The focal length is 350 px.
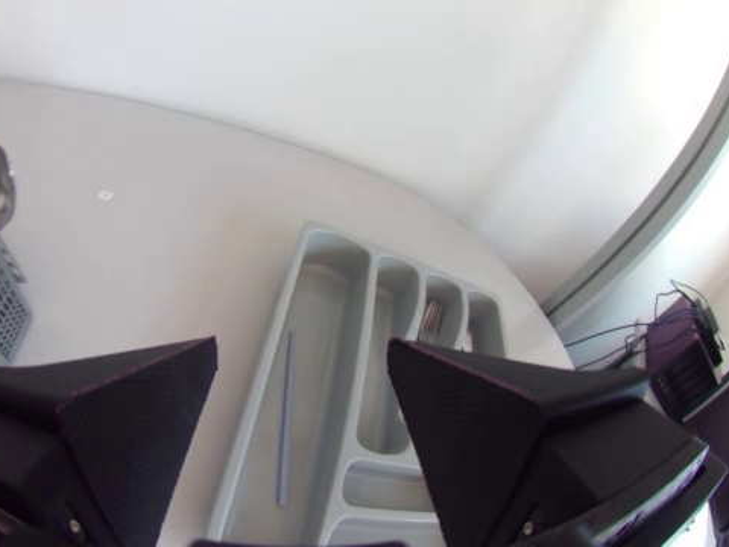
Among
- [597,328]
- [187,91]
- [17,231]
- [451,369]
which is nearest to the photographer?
[451,369]

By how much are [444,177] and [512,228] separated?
22.8cm

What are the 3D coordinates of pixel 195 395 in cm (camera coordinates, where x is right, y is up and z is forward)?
(-4.9, -3.7, 8.9)

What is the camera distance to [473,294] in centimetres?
44.4

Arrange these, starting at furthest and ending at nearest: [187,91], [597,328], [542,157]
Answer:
1. [597,328]
2. [542,157]
3. [187,91]

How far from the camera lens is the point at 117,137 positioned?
16.37 inches

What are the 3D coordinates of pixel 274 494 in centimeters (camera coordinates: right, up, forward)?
(-6.9, -19.1, 24.5)

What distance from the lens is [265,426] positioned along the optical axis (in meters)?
0.281

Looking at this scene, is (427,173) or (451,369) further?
(427,173)

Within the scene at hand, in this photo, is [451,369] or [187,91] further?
[187,91]

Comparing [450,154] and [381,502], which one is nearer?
[381,502]

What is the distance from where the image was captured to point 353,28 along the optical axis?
0.449m

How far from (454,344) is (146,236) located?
0.385 metres

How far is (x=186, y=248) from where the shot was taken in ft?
1.180

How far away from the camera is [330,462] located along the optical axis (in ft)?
0.843

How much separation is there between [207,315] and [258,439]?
0.137m

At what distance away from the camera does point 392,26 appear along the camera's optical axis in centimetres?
44.7

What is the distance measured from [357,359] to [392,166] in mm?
444

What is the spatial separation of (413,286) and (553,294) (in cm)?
38.8

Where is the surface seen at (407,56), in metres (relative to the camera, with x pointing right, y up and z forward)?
(0.085, 0.351, 0.487)

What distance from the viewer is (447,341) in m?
0.407

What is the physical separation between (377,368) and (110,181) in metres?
0.422

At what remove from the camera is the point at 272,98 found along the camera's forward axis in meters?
0.534
